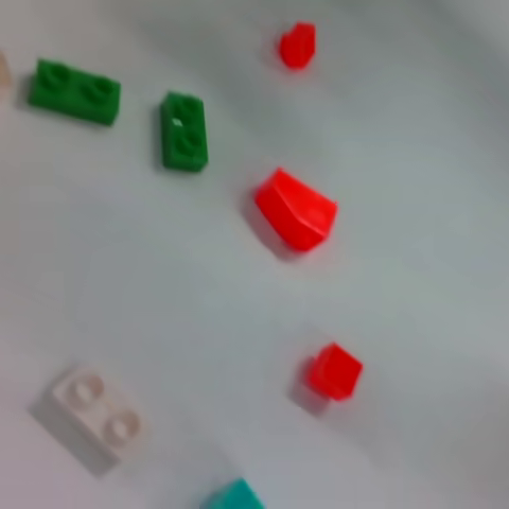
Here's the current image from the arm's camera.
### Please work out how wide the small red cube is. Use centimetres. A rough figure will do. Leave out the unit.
2

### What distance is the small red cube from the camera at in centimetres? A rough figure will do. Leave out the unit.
24

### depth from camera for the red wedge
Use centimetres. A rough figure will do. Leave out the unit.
26

